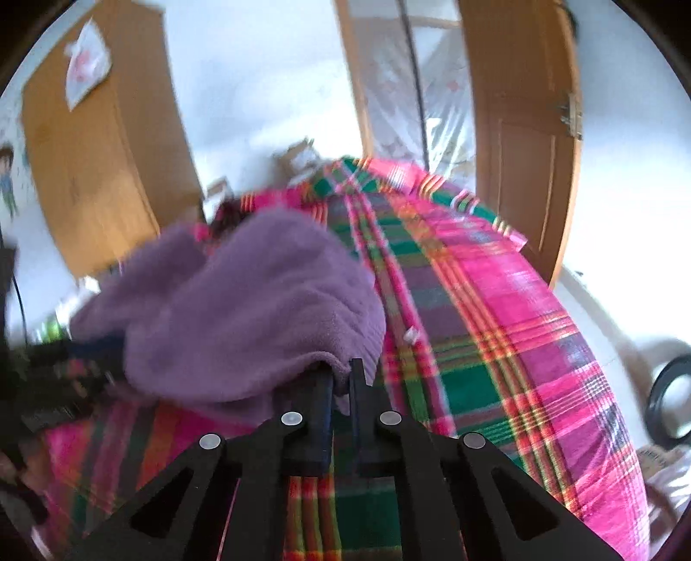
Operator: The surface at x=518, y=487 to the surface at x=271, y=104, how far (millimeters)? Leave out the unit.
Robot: 1638
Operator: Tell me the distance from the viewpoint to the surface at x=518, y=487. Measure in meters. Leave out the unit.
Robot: 0.045
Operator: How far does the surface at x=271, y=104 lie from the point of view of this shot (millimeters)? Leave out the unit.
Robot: 1154
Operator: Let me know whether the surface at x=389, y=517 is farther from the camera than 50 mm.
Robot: yes
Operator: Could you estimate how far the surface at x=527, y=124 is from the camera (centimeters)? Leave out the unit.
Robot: 89.9
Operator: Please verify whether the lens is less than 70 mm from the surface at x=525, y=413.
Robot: no
